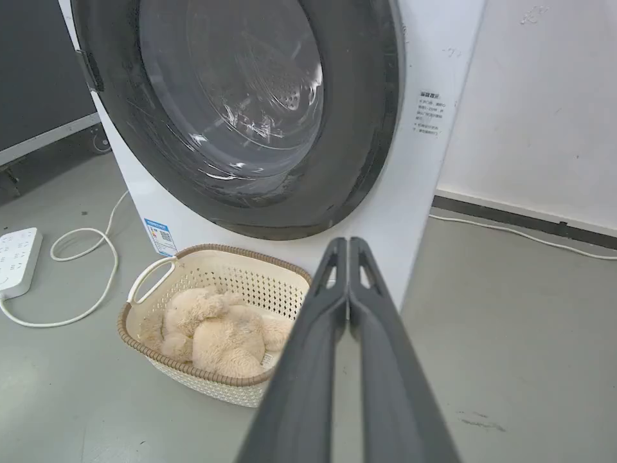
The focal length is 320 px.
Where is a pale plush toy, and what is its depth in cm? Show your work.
Position in the image: (234, 335)
Edge pixels: (200, 323), (263, 353)
Size in pixels = sqrt((263 - 200)**2 + (353 - 323)**2) = 70 px
Actual size ~ 12.1 cm
Distance from the camera = focal length * actual size / size in pixels = 320 * 12.1 / 70 = 55.3 cm
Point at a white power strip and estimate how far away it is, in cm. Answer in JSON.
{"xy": [9, 272], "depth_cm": 71.7}
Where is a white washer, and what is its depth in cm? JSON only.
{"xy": [417, 33], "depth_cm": 31.6}
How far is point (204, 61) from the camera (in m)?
0.475
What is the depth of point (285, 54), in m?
0.421
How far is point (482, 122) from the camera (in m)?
0.824
